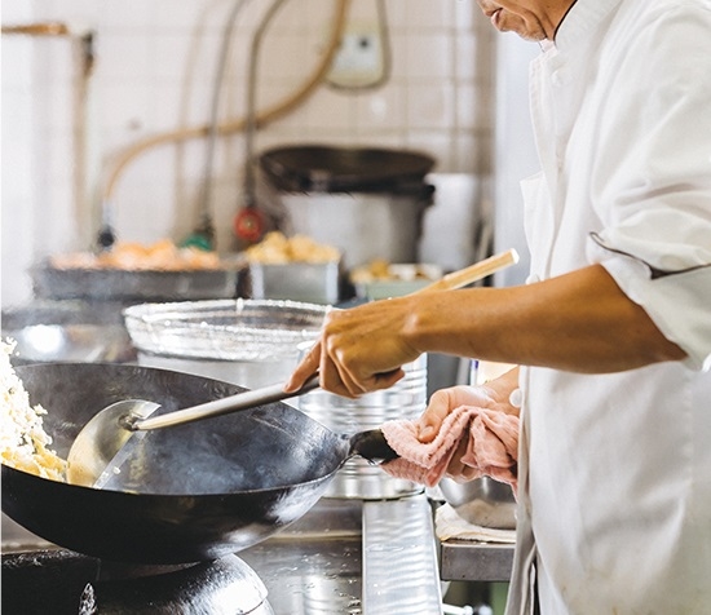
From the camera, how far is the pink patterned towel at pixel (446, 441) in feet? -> about 5.6 feet
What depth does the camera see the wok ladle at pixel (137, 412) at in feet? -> about 5.7 feet
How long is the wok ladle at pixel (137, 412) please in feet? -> about 1.6 feet
